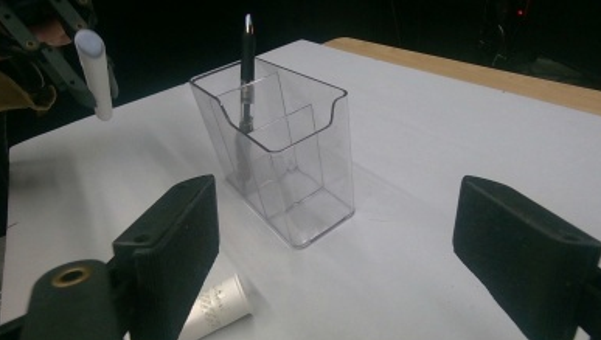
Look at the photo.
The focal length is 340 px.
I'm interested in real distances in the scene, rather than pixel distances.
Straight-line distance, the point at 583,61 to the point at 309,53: 167.5 cm.
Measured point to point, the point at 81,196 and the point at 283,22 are 104.1 cm apart.
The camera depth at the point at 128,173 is 36.4 cm.
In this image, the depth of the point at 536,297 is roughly 6.8 cm.
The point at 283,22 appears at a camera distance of 120.7 cm.
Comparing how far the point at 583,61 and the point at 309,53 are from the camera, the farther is the point at 583,61.
